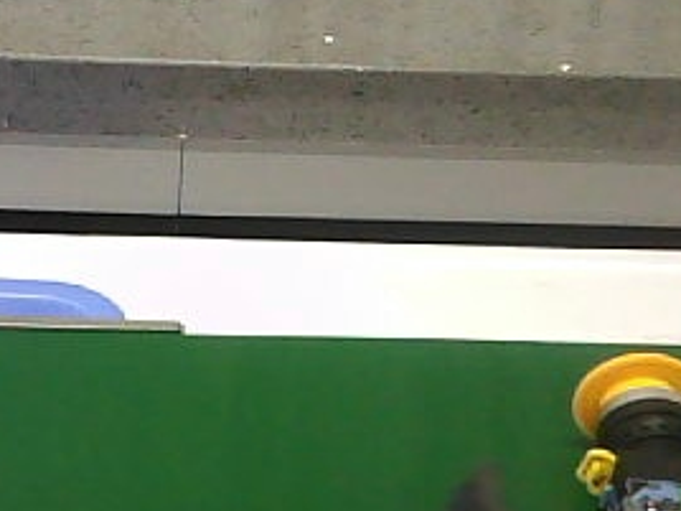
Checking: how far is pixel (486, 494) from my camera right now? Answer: 11.3 cm
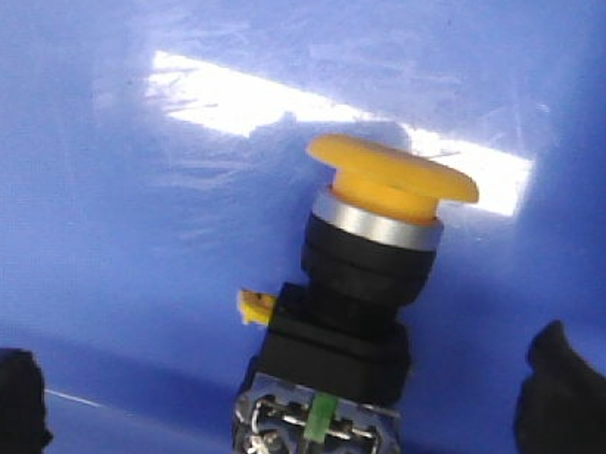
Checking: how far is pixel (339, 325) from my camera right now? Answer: 15.9 cm
